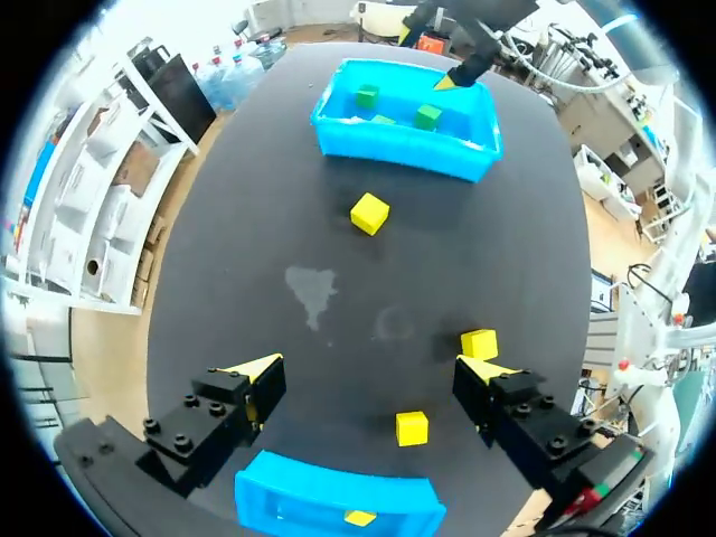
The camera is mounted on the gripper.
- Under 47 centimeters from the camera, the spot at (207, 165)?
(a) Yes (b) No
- (a) Yes
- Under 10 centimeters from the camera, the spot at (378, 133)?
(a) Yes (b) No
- (b) No
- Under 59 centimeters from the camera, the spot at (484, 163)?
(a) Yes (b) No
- (a) Yes
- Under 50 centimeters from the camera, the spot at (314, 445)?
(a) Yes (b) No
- (a) Yes
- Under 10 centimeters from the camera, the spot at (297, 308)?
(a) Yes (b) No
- (b) No
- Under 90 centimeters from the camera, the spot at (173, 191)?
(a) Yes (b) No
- (b) No
